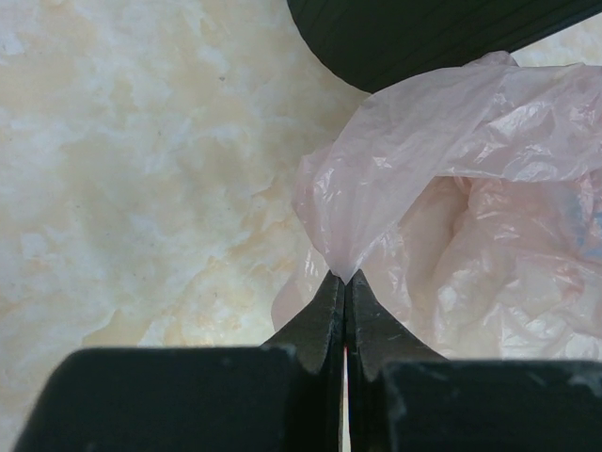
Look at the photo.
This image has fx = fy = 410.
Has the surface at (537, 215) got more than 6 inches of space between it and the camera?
Yes.

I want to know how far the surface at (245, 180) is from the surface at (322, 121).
Approximately 3.3 inches.

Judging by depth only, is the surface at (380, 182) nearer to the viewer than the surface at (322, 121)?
Yes.

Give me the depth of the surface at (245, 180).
Approximately 12.7 inches.

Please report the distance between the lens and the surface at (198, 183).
Approximately 12.3 inches.

